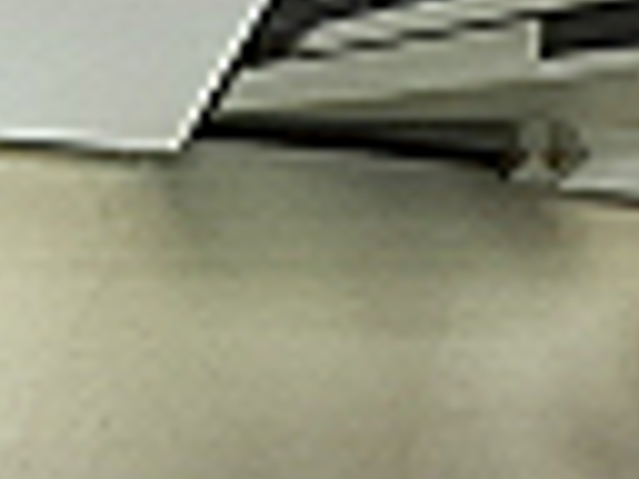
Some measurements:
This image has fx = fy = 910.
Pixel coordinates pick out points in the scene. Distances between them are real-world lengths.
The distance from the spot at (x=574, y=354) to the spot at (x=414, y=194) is 34 centimeters.
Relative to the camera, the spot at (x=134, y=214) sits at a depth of 111 centimeters.
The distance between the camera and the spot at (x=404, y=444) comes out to 110 centimeters.
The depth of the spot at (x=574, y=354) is 133 centimeters.
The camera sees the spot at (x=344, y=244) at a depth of 124 centimeters.
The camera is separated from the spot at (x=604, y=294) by 145 centimeters.
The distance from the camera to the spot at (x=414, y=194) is 137 centimeters.
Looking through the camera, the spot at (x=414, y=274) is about 127 centimeters away.
